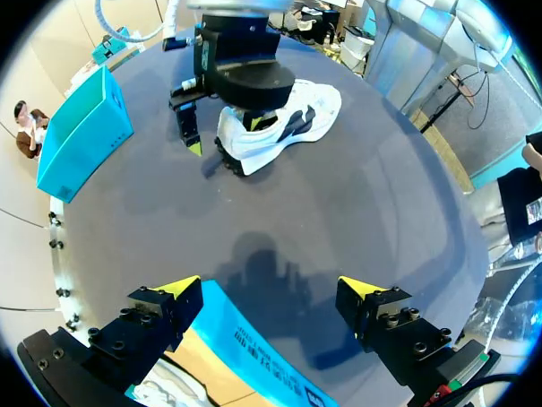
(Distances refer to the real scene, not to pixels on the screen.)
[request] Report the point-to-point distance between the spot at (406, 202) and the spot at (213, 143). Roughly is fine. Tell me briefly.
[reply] Estimated: 42 centimeters.
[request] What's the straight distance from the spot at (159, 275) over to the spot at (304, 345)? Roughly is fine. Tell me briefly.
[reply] approx 28 centimeters
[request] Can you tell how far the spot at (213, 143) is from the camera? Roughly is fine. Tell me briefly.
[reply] Looks like 36 centimeters.
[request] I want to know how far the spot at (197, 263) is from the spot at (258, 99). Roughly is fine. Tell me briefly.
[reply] About 26 centimeters.
